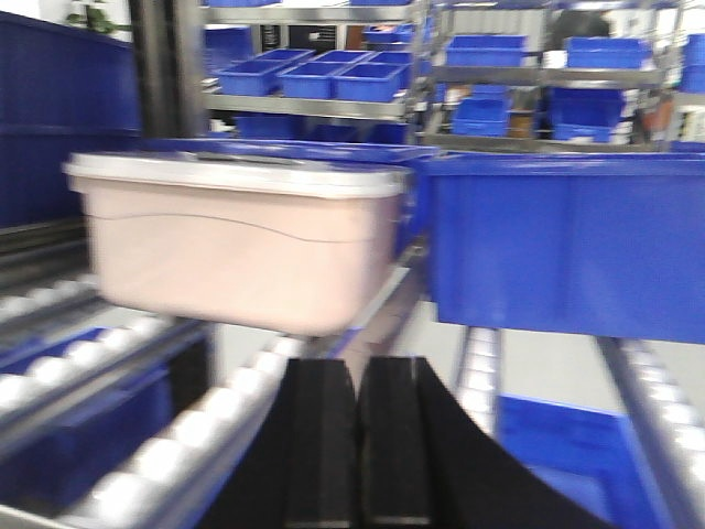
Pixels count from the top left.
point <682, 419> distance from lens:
397 millimeters
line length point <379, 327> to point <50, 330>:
349 millimeters
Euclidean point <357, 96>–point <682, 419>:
1859 millimeters
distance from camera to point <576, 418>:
1055 millimeters
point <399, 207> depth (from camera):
558 millimeters
